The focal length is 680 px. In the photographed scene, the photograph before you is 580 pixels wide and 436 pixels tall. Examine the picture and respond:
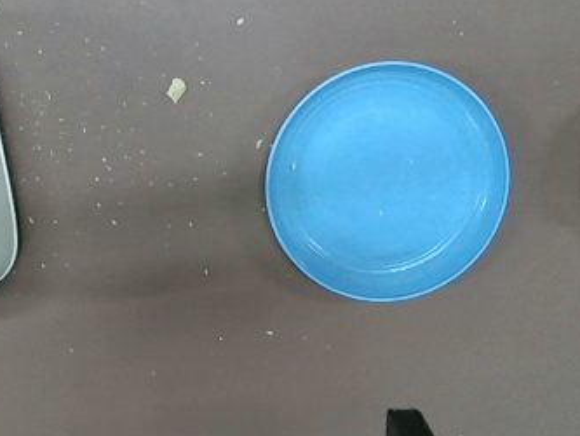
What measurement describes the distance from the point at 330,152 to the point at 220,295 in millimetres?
156

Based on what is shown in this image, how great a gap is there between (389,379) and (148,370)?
0.215 meters

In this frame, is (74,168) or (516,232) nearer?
(74,168)

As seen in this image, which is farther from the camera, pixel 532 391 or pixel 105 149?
pixel 532 391

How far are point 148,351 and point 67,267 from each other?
0.339 ft

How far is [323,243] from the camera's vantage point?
580 millimetres

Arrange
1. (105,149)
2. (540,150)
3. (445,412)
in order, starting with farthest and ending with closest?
(445,412) > (540,150) > (105,149)

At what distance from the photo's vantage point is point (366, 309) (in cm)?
60.6

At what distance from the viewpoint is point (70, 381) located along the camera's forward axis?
597mm

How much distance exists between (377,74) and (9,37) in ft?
0.974

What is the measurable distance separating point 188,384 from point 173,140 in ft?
0.721

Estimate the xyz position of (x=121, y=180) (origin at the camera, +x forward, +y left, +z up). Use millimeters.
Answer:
(556, 142, 31)

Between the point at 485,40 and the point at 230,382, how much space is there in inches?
14.35

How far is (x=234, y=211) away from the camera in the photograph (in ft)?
1.877

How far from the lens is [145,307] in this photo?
58.6cm

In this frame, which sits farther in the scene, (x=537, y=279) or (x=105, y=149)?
(x=537, y=279)

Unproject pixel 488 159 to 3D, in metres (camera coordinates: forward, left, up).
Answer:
(0.568, -0.162, 0.049)

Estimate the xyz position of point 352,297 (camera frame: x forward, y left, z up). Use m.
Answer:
(0.580, -0.051, -0.066)

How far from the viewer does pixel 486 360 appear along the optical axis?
0.629 meters

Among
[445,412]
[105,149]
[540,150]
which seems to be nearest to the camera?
[105,149]

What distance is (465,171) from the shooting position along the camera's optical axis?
573 millimetres

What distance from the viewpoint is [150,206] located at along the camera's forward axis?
1.850ft

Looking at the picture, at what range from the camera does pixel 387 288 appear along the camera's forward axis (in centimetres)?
58.8
